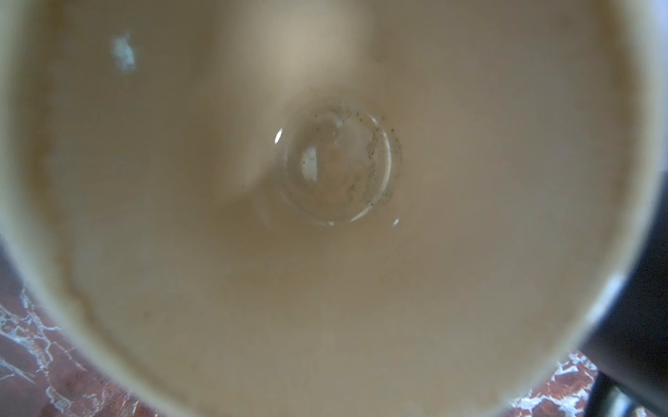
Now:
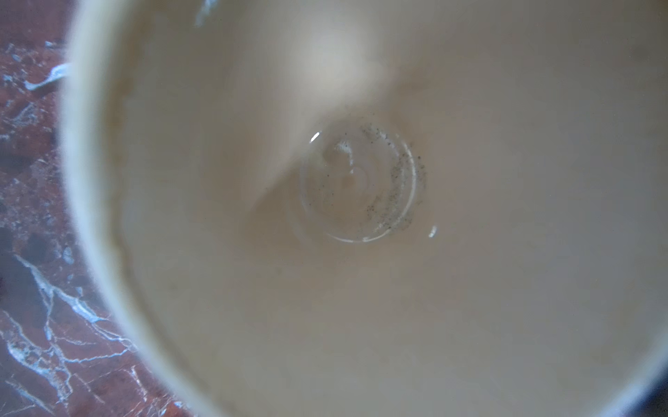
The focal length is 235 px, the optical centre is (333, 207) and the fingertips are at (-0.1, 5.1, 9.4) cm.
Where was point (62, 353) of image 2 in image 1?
[40, 321]
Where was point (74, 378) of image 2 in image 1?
[54, 346]
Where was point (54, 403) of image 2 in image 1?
[34, 371]
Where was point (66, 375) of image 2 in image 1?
[45, 343]
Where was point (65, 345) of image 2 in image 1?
[42, 314]
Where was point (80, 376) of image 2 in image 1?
[60, 344]
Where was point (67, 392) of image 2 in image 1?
[47, 361]
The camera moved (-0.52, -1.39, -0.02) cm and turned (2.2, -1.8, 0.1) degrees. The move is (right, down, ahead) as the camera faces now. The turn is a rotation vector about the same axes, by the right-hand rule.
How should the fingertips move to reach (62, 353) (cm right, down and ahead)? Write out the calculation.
Same point in image 1: (40, 321)
Lens distortion: small, but non-square pixels can throw off triangulation
Depth ≈ 13.4 cm
Right of the camera ≈ -15.5 cm
Down from the camera ≈ 7.8 cm
Offset = (right, down, depth) - fingertips = (-15.5, 7.8, 13.4) - (-0.1, 5.1, 9.4) = (-15.4, 2.7, 4.0) cm
Between the fingers? no
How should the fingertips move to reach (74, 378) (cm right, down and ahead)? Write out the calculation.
Same point in image 1: (54, 346)
Lens distortion: small
Corrected for the turn = (54, 346) rotated by (-2.2, 1.8, -0.1) degrees = (65, 354)
Parallax in y = 354 - 378 = -24 px
Pixels from centre = 354 - 207 = 147 px
Depth = (focal length * move down - pixels from centre * move ahead) / parallax = (235 * (-1.39) - 147 * (-0.02)) / (-24) = (-326.65 - (-2.94)) / (-24) = -323.71 / (-24) = 13.5 cm
Right of the camera ≈ -14.9 cm
Down from the camera ≈ 9.2 cm
Offset = (right, down, depth) - fingertips = (-14.9, 9.2, 13.5) - (-0.1, 5.1, 9.4) = (-14.8, 4.1, 4.1) cm
Between the fingers? no
